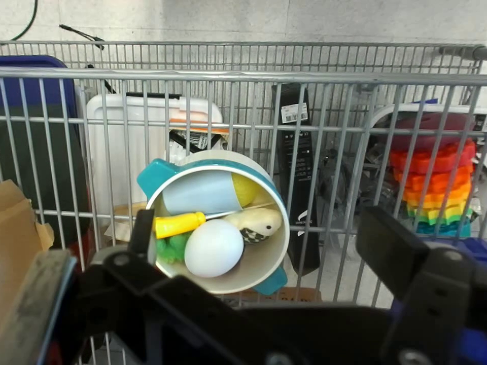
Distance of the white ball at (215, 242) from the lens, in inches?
11.8

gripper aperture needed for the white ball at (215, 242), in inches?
2.1

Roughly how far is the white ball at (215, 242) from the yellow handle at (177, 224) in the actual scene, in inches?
1.4

